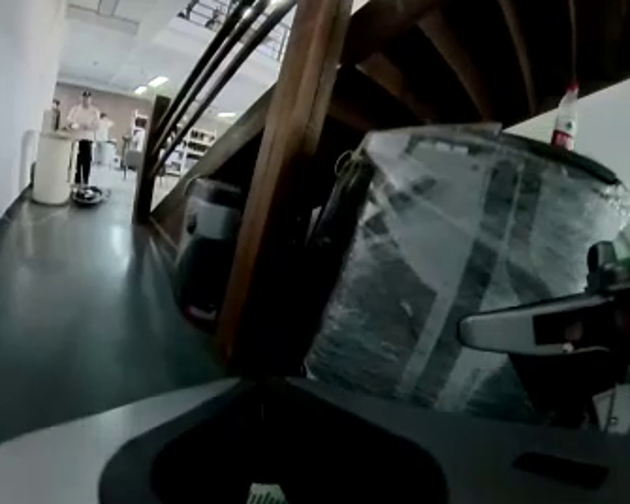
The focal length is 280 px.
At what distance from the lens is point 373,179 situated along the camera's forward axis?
748mm

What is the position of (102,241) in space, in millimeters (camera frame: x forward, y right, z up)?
(1816, -1638, 71)

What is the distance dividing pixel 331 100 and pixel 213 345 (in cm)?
126.9

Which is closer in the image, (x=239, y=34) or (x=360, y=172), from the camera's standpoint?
(x=360, y=172)

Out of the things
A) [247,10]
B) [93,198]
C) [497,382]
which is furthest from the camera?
[93,198]

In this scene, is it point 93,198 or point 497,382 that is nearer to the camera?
point 497,382

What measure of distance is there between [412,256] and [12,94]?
262.3 cm

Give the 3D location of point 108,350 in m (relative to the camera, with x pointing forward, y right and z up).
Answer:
(0.929, -0.822, -0.419)

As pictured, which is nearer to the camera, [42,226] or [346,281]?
[346,281]

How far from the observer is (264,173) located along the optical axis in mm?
988

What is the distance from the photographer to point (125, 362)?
36.37 inches

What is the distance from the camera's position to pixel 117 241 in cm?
191.7

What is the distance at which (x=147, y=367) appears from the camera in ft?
3.12

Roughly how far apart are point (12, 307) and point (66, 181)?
6.917ft

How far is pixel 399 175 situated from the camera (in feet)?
2.16

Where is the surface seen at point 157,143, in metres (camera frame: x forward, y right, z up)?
(2.179, -1.389, 0.984)

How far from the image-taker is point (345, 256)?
2.539 feet

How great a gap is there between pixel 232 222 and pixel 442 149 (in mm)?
933

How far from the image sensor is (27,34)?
106.0 centimetres

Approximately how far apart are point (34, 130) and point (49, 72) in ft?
3.17

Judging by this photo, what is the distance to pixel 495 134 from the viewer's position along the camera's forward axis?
533mm

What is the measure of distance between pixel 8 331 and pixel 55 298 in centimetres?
33.8

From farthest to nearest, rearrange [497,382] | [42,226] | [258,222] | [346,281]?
[42,226], [258,222], [346,281], [497,382]
